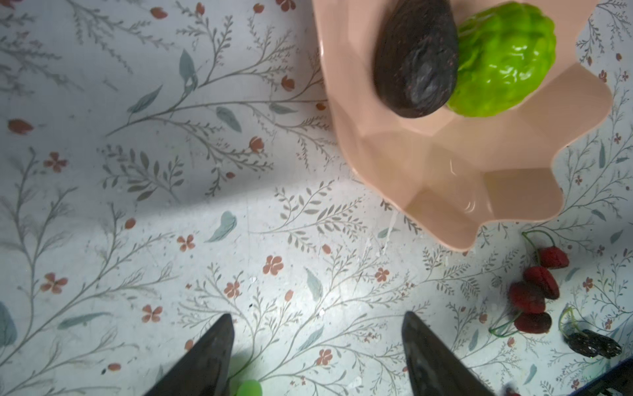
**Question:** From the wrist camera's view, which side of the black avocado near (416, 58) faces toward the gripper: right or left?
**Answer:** left

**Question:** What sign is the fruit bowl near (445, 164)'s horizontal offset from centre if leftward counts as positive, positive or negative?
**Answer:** negative

